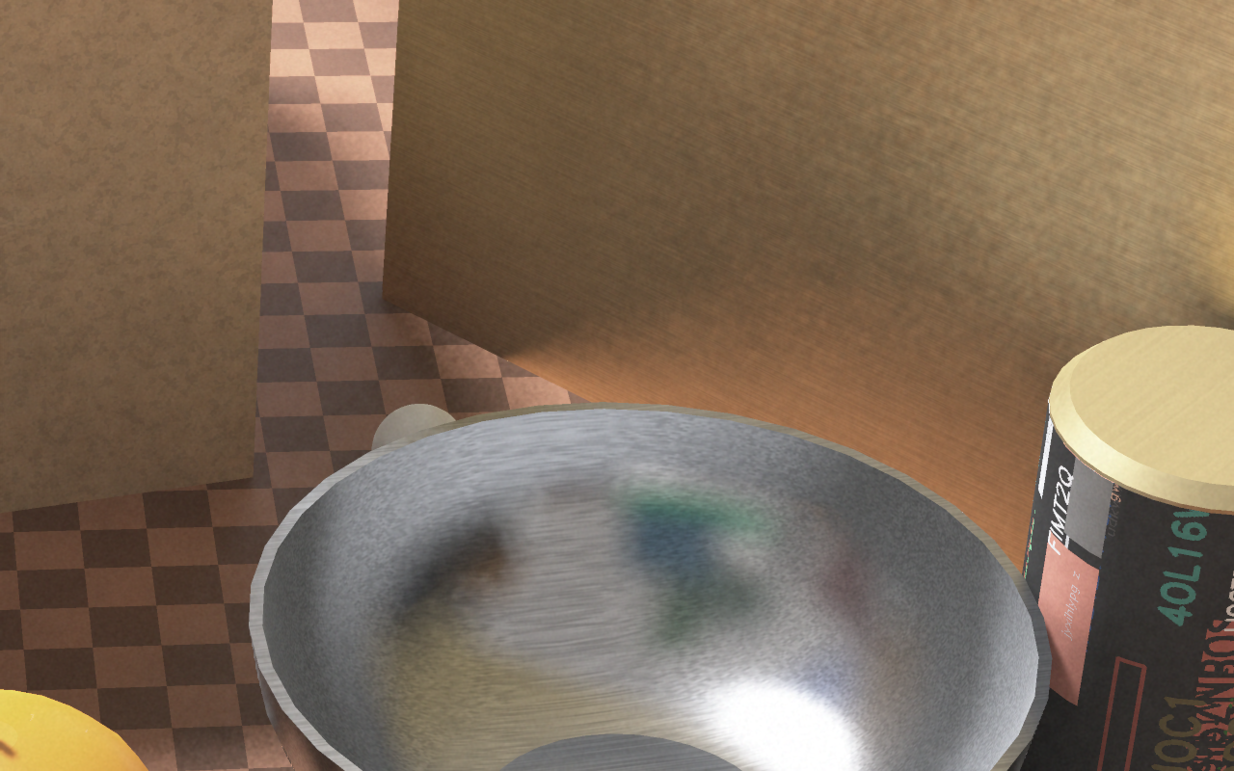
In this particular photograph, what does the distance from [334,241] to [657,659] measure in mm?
222

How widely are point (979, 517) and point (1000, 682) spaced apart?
0.102m

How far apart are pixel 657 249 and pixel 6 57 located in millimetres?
186

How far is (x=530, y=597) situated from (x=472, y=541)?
0.065 ft

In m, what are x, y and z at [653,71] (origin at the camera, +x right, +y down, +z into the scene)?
(0.009, -0.079, 1.150)

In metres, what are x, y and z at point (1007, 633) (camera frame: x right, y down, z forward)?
(0.089, 0.057, 1.045)

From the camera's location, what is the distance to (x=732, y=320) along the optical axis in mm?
1166

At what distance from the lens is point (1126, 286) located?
3.546ft

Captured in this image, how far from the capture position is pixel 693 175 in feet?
3.789

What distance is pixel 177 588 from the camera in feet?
3.691

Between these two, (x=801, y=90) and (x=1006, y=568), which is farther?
(x=801, y=90)

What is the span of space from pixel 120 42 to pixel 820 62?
0.169 metres

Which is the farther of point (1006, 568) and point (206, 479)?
point (206, 479)

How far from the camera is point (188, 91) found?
3.607 feet

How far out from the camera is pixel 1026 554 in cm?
105.1

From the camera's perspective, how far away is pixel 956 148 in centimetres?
109.7

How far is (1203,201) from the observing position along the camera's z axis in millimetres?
1057

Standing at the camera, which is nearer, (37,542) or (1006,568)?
(1006,568)

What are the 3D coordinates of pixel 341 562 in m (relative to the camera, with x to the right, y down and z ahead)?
(-0.064, 0.041, 1.063)

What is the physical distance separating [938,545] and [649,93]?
0.154 m

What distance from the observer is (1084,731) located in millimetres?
1039
